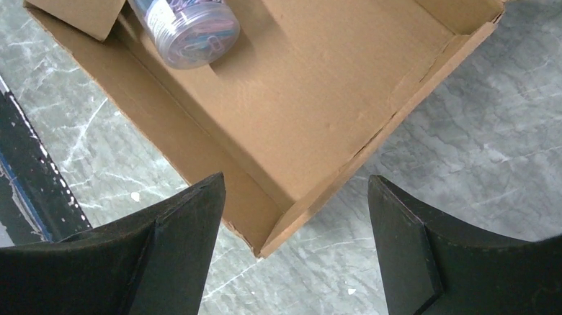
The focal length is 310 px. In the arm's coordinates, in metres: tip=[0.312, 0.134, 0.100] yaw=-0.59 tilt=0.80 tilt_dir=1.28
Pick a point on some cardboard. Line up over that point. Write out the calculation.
Cardboard: pixel (278, 116)
Spot straight below the gripper: (336, 156)
Offset right in the image ≈ -0.046 m
Offset up in the image ≈ 0.029 m
Image right, in the arm's axes = (cos(yaw), sin(yaw)) = (cos(-0.59), sin(-0.59)) = (0.831, -0.556)
Image up, in the arm's axes = (-sin(yaw), cos(yaw)) = (0.556, 0.831)
Move = offset right × image right + offset up × image up = -0.046 × (0.831, -0.556) + 0.029 × (0.556, 0.831) = (-0.022, 0.050) m
New position = tip + move = (0.312, 0.134) + (-0.022, 0.050) = (0.290, 0.184) m
Distance to move = √((-0.022)² + 0.050²) = 0.055 m
Lined up to begin with (within 0.02 m)? 0.055 ≥ 0.02, so no
